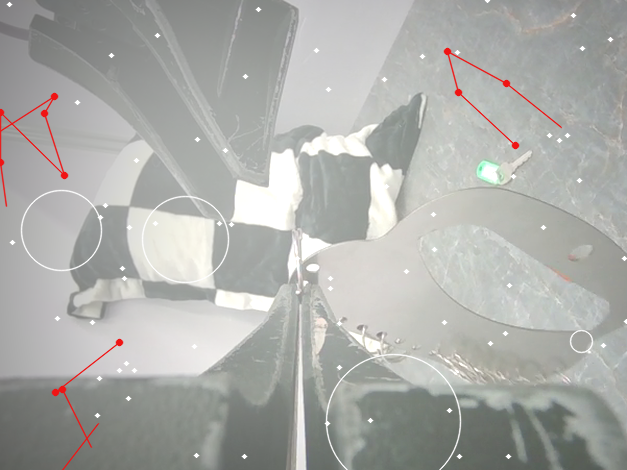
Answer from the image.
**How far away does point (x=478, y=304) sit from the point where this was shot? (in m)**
0.546 m

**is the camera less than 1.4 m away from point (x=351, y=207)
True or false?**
true

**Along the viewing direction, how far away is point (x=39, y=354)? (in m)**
0.755 m

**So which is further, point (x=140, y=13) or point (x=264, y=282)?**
point (x=264, y=282)

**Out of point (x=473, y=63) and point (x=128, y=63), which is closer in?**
point (x=128, y=63)

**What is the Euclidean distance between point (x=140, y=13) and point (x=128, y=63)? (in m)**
0.045 m

